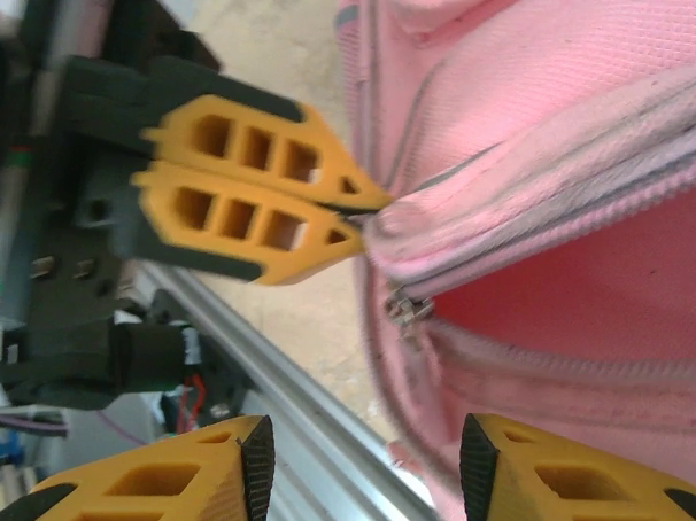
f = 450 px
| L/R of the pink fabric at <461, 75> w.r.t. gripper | right |
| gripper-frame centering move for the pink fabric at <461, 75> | right 3.2 centimetres and up 6.3 centimetres |
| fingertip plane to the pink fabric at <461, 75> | 10.8 centimetres |
